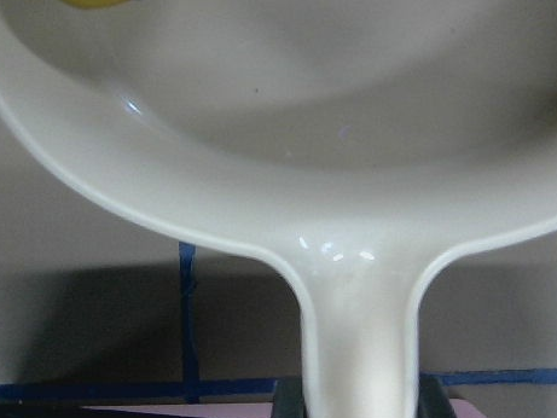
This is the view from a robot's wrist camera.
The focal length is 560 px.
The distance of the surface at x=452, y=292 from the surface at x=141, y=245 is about 196 mm.
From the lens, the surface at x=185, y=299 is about 354 mm away.
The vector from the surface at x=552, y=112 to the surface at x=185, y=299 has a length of 250 mm.
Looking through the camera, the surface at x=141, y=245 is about 358 mm away.
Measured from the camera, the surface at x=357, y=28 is 179 mm away.
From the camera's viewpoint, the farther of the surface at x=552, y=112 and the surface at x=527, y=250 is the surface at x=527, y=250.
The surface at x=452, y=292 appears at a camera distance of 338 mm.
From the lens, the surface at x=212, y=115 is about 185 mm away.
